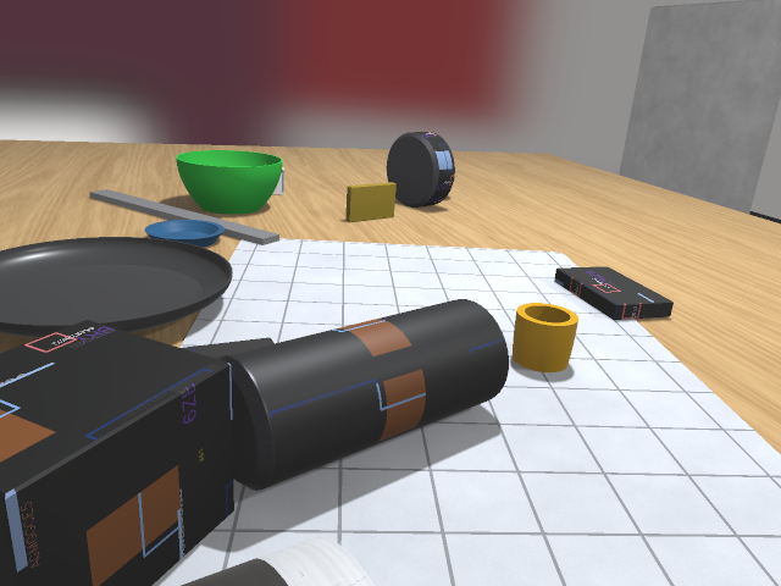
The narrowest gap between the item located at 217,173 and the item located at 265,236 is 2.0 cm.
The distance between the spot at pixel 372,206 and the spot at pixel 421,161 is 8.9 cm.
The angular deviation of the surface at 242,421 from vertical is 0 degrees.
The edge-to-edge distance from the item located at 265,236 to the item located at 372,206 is 10.4 cm.
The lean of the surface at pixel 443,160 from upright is 23 degrees.
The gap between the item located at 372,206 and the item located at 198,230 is 13.8 cm.
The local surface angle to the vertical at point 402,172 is 0 degrees.
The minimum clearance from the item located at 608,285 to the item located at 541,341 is 8.1 cm.
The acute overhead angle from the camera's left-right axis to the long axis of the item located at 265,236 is 33 degrees.
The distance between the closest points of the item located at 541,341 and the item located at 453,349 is 5.0 cm.
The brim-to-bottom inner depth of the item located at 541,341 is 2.4 cm.
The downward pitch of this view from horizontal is 20 degrees.
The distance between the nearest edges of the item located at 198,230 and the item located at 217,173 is 5.5 cm.
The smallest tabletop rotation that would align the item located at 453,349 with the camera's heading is 50 degrees.
